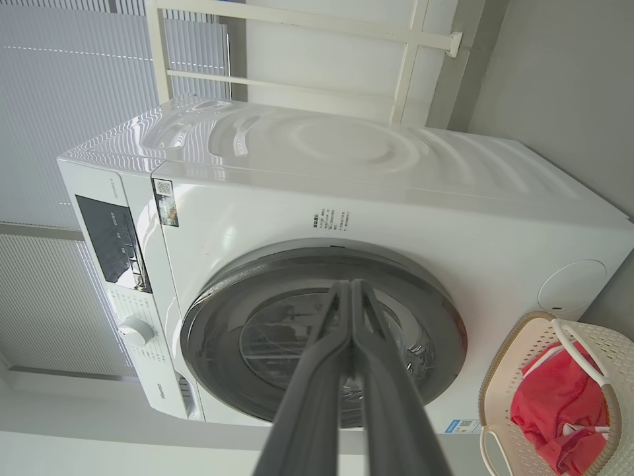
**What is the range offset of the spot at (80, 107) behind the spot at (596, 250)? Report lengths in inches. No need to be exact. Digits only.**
30

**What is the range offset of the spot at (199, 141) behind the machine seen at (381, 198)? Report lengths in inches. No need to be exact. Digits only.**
3

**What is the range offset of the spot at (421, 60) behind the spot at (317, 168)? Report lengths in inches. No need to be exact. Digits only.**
23

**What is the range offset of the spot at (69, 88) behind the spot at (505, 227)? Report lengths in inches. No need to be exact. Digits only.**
29

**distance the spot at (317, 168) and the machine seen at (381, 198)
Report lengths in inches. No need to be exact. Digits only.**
4

